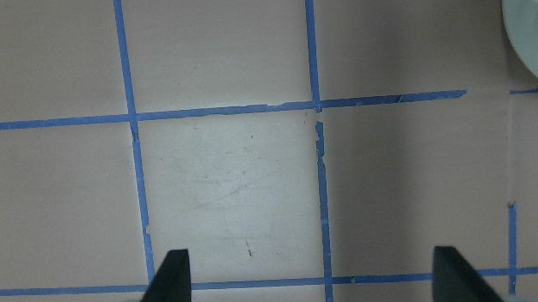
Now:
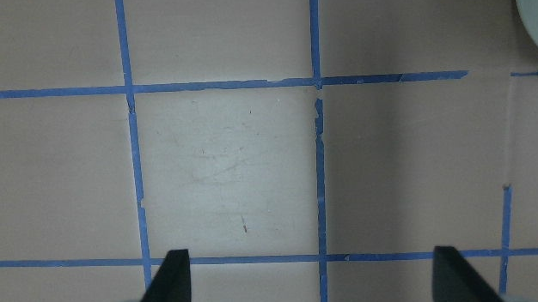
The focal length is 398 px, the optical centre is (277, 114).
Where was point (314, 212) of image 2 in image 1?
[318, 234]
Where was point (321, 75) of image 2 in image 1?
[321, 99]
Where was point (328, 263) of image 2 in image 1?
[334, 286]
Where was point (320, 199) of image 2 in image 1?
[323, 221]
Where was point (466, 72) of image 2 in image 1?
[464, 91]
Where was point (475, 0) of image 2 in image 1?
[471, 20]
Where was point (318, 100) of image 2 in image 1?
[318, 123]
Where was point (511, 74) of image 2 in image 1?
[511, 92]
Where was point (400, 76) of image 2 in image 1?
[399, 97]
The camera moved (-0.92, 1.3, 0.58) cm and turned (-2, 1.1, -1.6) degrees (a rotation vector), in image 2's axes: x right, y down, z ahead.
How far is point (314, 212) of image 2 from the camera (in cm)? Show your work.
In image 1: (318, 234)
Lens distortion: small
With the camera's turn undone = (318, 234) rotated by (2, -1.1, 1.6) degrees = (307, 220)
Shift in y = 220 − 212 = 8 px, too small to triangulate
Depth by eye ≈ 53.0 cm
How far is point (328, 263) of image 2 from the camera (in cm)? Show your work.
In image 1: (334, 286)
Lens distortion: small
With the camera's turn undone = (334, 286) rotated by (2, -1.1, 1.6) degrees = (321, 271)
Shift in y = 271 − 263 = 8 px, too small to triangulate
Depth by eye ≈ 54.2 cm
